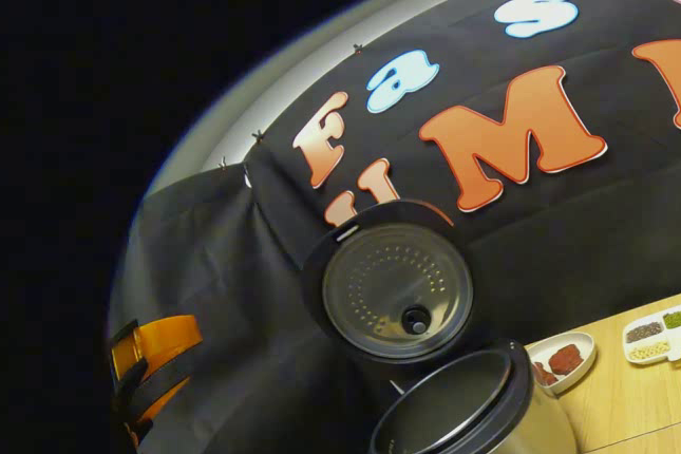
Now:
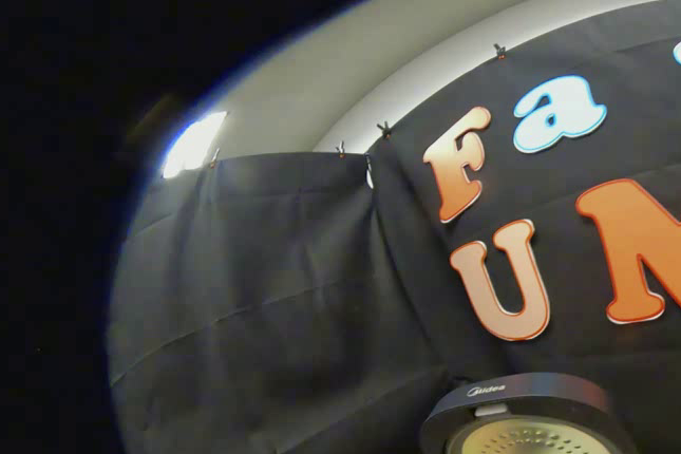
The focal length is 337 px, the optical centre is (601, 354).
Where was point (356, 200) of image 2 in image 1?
[239, 199]
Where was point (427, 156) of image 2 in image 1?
[296, 143]
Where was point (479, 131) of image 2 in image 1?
[339, 109]
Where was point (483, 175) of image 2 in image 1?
[343, 140]
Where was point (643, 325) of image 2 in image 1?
[489, 207]
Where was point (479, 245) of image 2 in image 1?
[347, 193]
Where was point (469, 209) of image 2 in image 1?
[334, 170]
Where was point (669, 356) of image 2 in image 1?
[517, 229]
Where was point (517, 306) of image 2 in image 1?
hidden
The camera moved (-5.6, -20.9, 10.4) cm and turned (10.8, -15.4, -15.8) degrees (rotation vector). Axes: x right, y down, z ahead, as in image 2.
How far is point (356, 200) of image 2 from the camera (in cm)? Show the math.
In image 1: (239, 199)
Lens distortion: too large to triangulate
Estimated depth ≈ 82.8 cm
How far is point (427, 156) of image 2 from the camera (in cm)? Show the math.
In image 1: (296, 143)
Lens distortion: too large to triangulate
Estimated depth ≈ 75.5 cm
